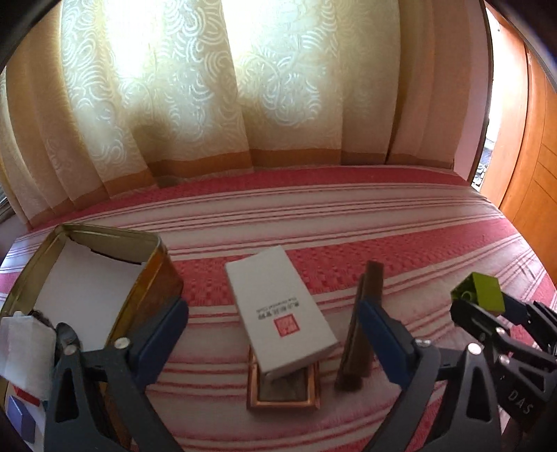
(1) What is the distance between the spot at (448, 182) and the gold tin at pixel (153, 271), measured point to point, in centimetres?
Solution: roughly 52.7 cm
(2) quick q: the spot at (155, 359) farther from cam than the white box at pixel (279, 309)? Write 1 for yes and 0 for no.
Solution: 0
(3) Roughly how far is the spot at (117, 299) from the white box at pixel (279, 309) in the actual scene, in centimetres?
Solution: Somewhere around 15.1 cm.
(4) Please tell me whether the gold tin at pixel (153, 271) or the spot at (448, 182) is farther from the camera.
Solution: My answer is the spot at (448, 182).
(5) I'd like the distance from the camera to the spot at (350, 301). (in centimetres)
Solution: Estimated at 15.9 cm.
(6) How do the spot at (295, 409) and the spot at (331, 265) compare, which is closer to the camera?
Solution: Should be the spot at (295, 409).
(7) What's the distance to the spot at (214, 182) from the camera position, in centimetres?
Solution: Maybe 30.7 cm.
(8) 29 cm — is the spot at (117, 299) closer than that to the camera? Write 1 for yes and 0 for no.
Solution: 1
